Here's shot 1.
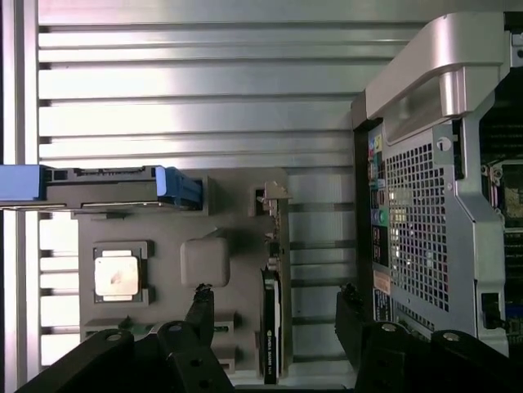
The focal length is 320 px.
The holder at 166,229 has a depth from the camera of 333 millimeters.
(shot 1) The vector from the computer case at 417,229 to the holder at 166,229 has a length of 234 millimeters.
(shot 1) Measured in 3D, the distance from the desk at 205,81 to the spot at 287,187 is 144 millimeters.
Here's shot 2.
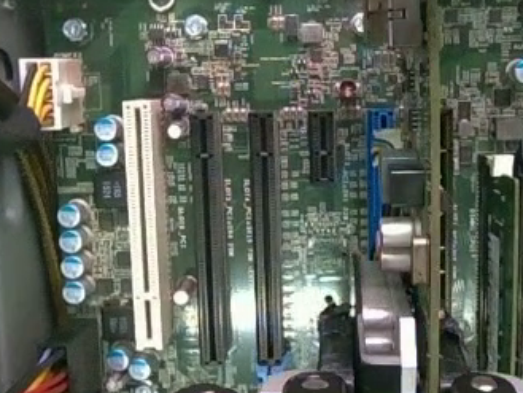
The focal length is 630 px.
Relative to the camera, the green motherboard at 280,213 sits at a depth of 226 millimeters.
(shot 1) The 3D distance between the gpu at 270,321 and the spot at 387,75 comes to 215 millimeters.
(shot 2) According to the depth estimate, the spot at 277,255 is 229 millimeters from the camera.
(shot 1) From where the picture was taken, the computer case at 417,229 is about 239 millimeters away.
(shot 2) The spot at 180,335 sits 238 millimeters from the camera.
